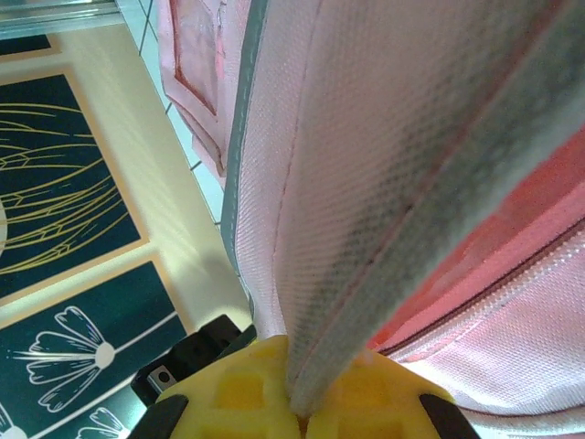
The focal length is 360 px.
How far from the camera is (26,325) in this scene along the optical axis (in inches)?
22.17

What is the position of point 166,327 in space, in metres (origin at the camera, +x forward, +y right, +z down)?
(0.661, -0.230, 0.192)

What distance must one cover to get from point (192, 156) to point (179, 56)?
0.304 metres

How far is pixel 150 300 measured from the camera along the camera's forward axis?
0.651 metres

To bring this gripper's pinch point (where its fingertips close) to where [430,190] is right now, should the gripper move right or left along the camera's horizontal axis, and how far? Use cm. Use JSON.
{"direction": "right", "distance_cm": 1.7}

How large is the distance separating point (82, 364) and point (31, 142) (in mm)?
374

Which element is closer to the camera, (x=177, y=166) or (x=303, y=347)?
(x=303, y=347)

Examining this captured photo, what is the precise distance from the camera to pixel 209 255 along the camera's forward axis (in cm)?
70.7

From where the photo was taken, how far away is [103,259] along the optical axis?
620mm

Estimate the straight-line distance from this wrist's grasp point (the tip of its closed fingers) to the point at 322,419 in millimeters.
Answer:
37

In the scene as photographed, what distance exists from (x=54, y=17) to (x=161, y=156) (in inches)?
10.73

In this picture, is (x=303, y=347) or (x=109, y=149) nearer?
(x=303, y=347)

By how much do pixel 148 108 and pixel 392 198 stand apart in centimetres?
70.3

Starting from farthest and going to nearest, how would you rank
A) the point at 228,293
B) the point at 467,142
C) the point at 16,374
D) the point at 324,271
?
1. the point at 228,293
2. the point at 16,374
3. the point at 324,271
4. the point at 467,142

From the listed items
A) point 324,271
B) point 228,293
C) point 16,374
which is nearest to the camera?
point 324,271

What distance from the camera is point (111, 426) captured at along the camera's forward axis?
0.606 metres

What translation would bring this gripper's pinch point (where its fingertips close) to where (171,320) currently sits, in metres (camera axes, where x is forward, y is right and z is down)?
(0.573, -0.226, 0.145)

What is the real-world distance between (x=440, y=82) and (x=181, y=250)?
0.675 meters

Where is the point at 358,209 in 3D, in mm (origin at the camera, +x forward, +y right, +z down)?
(64, 12, -2)

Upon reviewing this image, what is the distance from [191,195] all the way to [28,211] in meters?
0.262

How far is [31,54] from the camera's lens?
586 millimetres

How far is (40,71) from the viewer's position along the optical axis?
59.1cm

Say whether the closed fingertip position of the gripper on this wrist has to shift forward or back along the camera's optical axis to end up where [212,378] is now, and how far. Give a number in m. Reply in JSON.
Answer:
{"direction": "back", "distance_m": 0.024}

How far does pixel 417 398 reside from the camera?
61 mm

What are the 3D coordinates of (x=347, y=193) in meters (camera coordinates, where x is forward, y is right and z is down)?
(0.067, 0.010, -0.006)

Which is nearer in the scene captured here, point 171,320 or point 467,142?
point 467,142

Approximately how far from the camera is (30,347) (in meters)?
0.563
